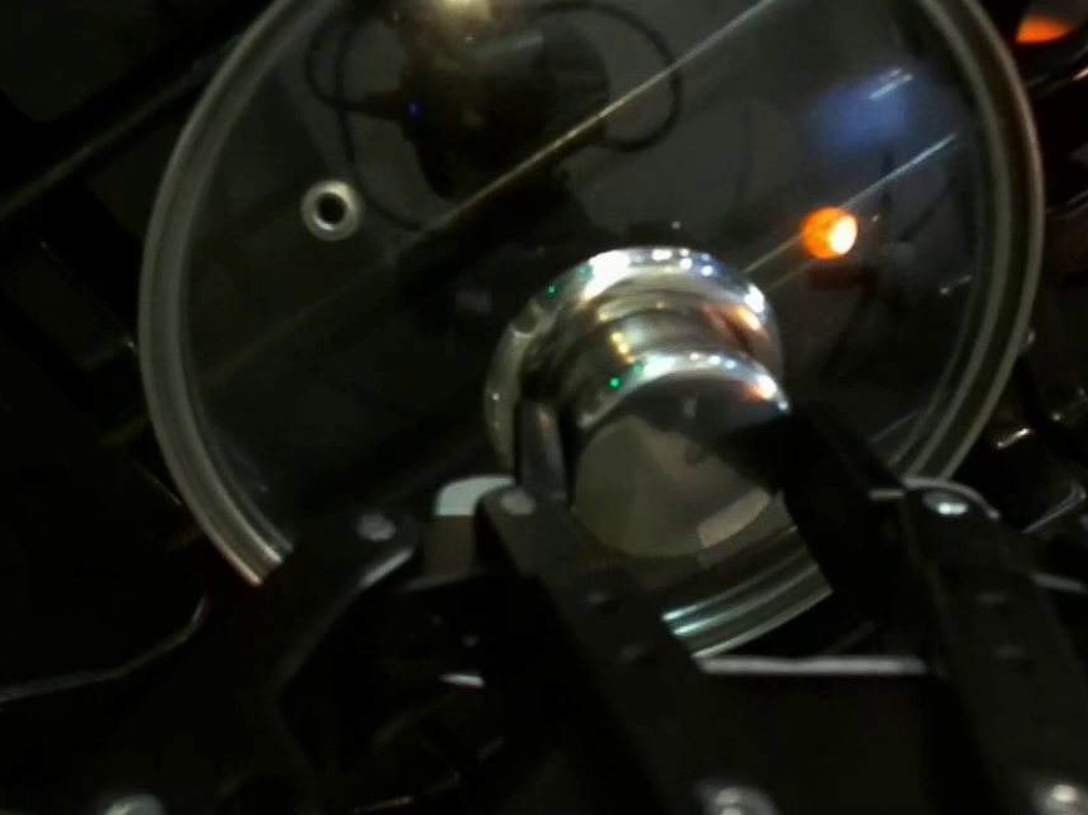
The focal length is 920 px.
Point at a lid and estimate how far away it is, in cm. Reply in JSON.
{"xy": [542, 87], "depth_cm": 18.1}
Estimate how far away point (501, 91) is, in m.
0.18
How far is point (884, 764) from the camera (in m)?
0.08
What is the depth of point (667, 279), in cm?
17.1
